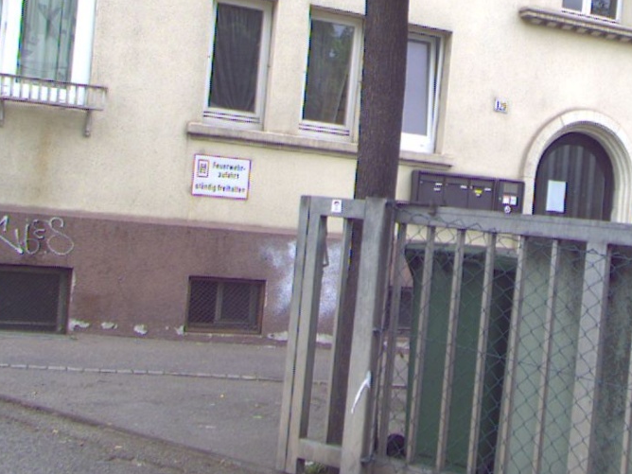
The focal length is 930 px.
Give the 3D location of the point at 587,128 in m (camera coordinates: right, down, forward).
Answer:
(2.77, -1.07, 9.24)

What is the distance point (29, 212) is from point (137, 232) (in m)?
0.82

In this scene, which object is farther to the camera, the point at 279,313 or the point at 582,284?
the point at 279,313

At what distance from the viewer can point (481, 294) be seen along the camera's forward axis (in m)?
3.93

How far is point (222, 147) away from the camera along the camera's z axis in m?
8.15

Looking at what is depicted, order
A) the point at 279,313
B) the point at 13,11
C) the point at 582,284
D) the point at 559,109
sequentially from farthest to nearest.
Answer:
the point at 559,109 > the point at 279,313 > the point at 13,11 > the point at 582,284

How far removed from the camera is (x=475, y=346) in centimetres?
390

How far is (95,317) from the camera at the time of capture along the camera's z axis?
7.82m

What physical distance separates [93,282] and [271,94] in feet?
7.00

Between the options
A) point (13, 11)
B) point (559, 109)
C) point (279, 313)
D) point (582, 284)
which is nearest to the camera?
point (582, 284)

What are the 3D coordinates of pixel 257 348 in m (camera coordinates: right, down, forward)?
(-0.48, 0.92, 8.14)

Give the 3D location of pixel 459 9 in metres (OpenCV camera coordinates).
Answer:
(1.37, -2.08, 8.73)

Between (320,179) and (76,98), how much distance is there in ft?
7.02

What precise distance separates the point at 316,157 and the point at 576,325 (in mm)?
5077

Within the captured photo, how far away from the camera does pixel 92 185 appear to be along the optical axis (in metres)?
7.86

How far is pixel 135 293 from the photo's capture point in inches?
312

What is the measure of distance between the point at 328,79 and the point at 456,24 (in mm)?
1328

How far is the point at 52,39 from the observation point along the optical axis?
7.82 meters

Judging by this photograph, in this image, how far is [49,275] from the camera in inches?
312

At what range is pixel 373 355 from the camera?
849 cm

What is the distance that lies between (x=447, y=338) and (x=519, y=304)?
1.71 feet

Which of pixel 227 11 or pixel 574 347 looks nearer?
pixel 574 347

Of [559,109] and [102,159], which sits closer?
[102,159]
